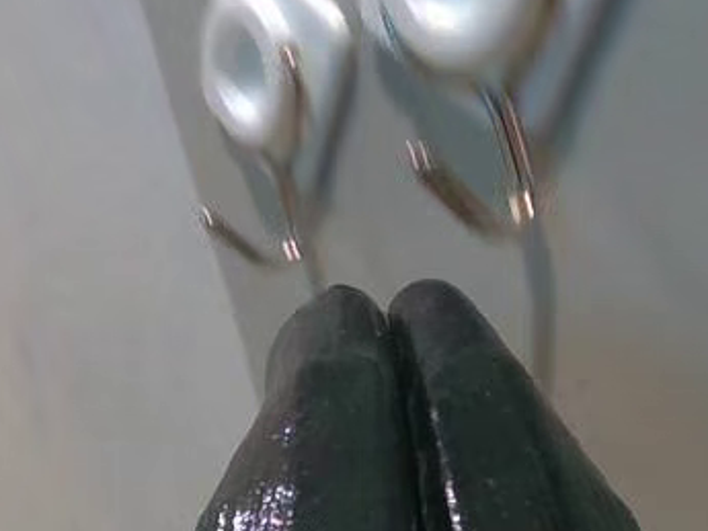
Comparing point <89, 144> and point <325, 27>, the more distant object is point <89, 144>.
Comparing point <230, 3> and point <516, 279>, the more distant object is point <230, 3>.
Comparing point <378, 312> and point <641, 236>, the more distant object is point <641, 236>.
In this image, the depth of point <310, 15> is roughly 150 mm.
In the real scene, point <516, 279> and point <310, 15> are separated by 60 mm, point to point.
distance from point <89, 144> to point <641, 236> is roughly 202 mm
